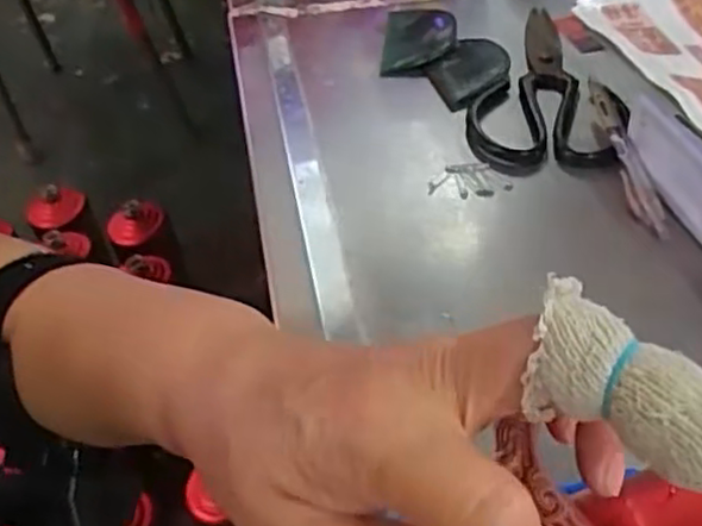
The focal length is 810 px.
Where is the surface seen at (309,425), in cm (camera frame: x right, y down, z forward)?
(-1.0, 4.1, 20.6)

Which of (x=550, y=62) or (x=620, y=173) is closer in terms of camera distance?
(x=620, y=173)

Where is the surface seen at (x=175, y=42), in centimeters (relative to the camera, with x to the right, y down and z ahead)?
(-38.6, -48.9, 183.5)

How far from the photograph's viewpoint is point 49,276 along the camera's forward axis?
0.31 meters

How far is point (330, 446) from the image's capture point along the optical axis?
0.657 feet

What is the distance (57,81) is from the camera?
5.623 feet

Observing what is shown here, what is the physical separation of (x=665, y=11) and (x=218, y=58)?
4.657 ft

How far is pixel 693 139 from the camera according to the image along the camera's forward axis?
43.7 cm

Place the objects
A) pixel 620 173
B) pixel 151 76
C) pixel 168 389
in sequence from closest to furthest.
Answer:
pixel 168 389
pixel 620 173
pixel 151 76

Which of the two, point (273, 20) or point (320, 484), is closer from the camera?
point (320, 484)

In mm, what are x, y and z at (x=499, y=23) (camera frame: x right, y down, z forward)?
(119, -193, 646)

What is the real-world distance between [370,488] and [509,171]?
339 mm

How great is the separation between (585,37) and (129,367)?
1.584ft

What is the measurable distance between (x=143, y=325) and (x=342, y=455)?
0.10 meters

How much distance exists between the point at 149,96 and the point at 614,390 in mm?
1668

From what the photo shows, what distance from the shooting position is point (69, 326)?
28.4 centimetres

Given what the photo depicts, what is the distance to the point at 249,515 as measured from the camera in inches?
8.53

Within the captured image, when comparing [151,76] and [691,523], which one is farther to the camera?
[151,76]

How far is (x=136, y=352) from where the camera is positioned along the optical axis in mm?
266

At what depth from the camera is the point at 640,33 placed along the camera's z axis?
494 mm

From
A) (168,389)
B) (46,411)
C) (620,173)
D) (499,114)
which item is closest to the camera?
(168,389)

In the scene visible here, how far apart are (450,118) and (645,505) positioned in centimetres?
36.4

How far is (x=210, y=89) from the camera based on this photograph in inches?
68.50
